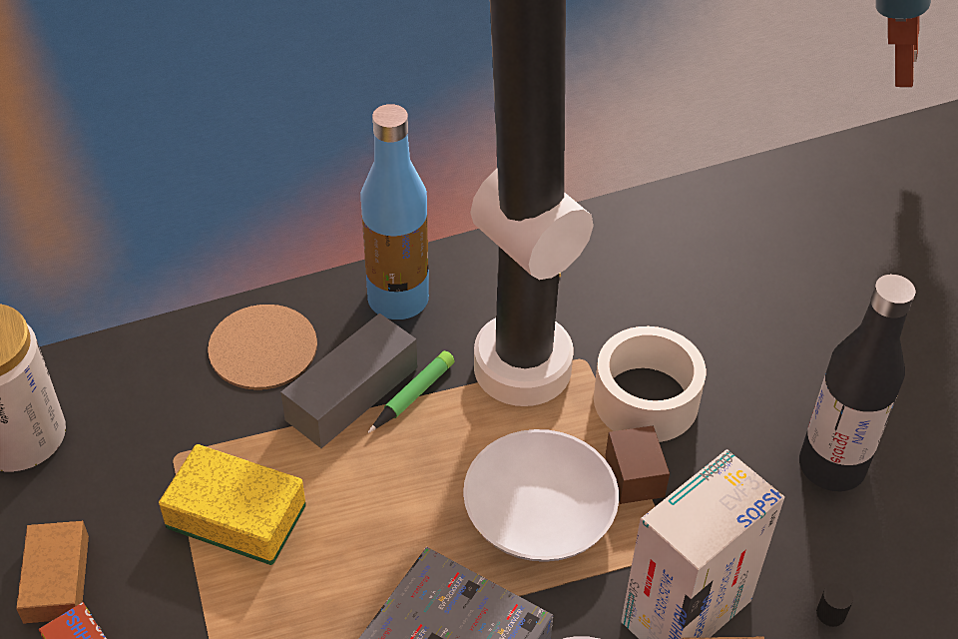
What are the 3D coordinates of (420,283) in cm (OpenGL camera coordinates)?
(-5.5, 3.5, -131.1)

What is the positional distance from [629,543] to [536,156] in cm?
34.7

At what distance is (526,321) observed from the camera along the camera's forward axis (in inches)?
47.29

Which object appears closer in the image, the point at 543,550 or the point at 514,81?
the point at 514,81

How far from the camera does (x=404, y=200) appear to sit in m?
1.23

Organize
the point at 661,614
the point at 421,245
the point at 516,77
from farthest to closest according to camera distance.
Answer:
the point at 421,245
the point at 661,614
the point at 516,77

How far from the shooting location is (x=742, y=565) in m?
1.05

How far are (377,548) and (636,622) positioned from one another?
0.739 ft

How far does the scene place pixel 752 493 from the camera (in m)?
1.02

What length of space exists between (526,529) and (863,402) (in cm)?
29.8

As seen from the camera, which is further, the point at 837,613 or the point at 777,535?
the point at 777,535

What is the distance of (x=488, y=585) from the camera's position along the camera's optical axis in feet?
3.56

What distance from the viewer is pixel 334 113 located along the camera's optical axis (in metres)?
2.85

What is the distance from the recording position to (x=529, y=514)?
1184mm

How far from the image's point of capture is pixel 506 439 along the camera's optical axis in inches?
47.30

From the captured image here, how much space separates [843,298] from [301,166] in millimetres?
1577

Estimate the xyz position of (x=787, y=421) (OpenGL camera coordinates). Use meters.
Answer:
(0.282, -0.093, -1.260)
